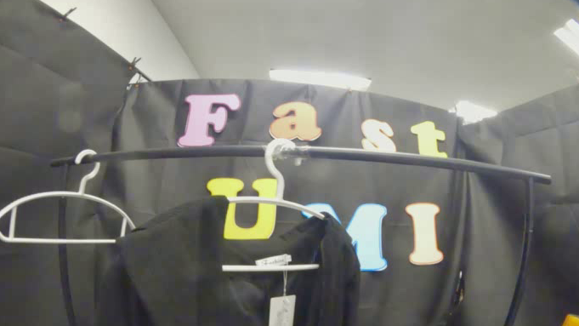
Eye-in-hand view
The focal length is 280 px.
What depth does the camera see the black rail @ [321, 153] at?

The black rail @ [321, 153] sits about 0.39 m away.

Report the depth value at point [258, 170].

Looks like 1.22 m.

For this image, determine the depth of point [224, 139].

The camera is 1.30 m from point [224, 139].

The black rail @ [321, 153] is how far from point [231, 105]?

That's roughly 1.07 m.

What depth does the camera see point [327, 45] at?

2.81 m or so.

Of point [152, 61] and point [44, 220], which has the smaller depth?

Point [44, 220] is closest.

